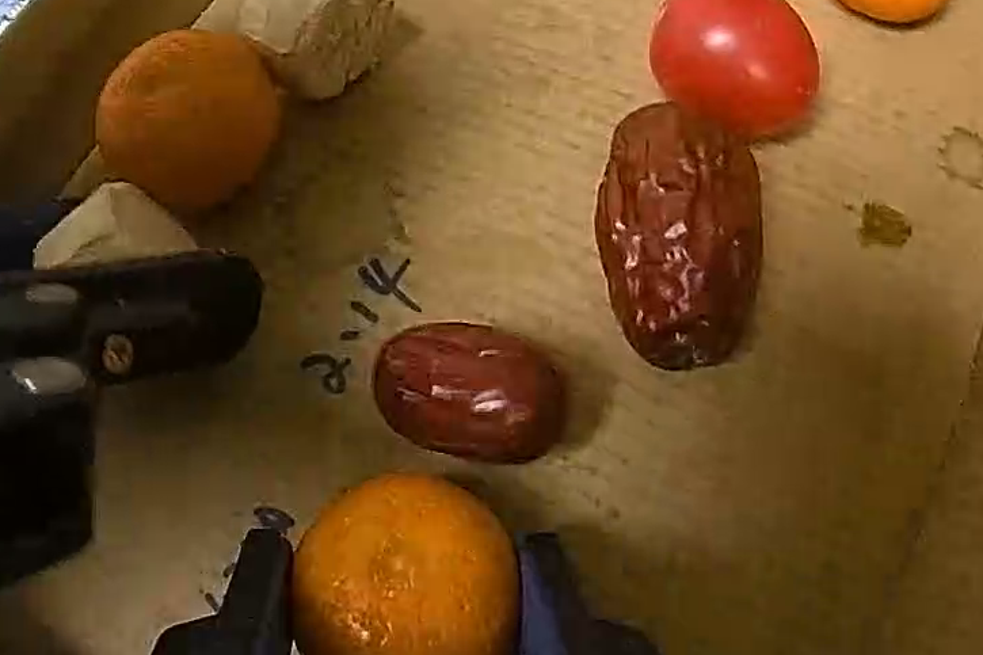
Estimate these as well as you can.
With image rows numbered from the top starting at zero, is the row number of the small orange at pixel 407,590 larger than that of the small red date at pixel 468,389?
yes
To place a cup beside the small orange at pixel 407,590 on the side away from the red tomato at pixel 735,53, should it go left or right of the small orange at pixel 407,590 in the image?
left
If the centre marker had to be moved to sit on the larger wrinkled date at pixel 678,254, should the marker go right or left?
right
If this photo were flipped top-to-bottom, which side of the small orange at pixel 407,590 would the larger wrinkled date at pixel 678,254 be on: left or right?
right
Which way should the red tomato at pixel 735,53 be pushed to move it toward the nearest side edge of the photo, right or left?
right
